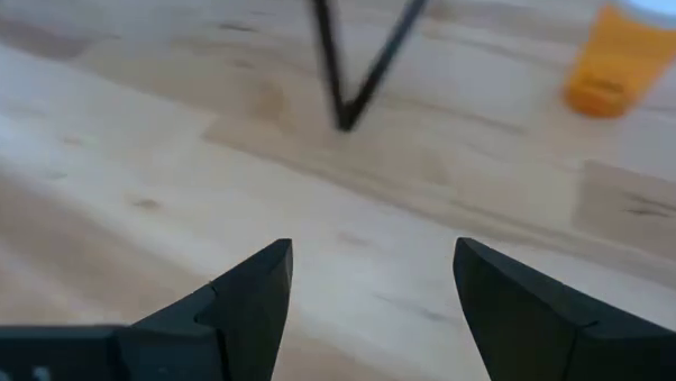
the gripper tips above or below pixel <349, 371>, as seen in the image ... above
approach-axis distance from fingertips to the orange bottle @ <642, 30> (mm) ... 85
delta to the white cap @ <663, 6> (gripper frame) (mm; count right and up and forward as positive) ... 132, 77, 84
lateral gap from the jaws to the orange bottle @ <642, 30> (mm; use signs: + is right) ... 127
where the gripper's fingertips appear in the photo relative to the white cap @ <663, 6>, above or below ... below
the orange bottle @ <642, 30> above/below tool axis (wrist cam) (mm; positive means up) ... 67
